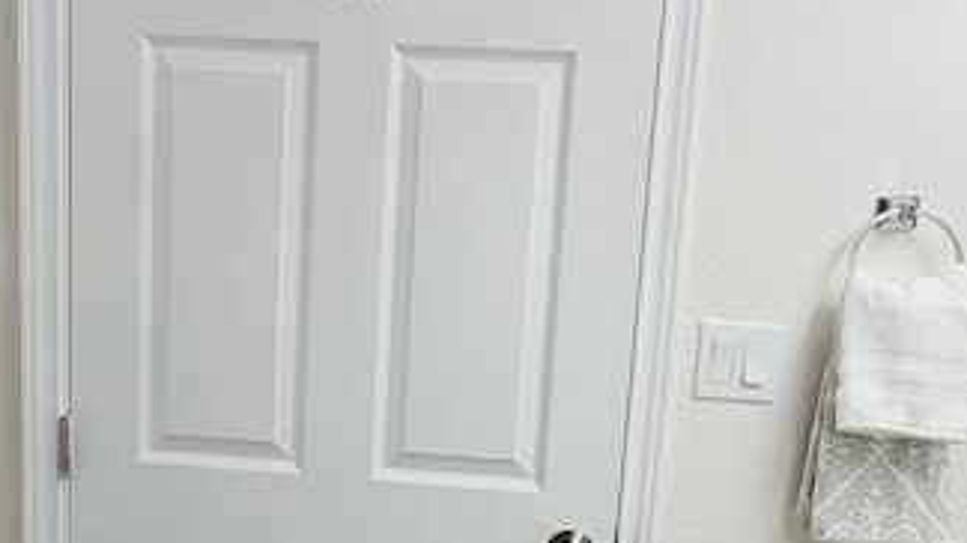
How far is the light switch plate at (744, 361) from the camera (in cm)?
142.0
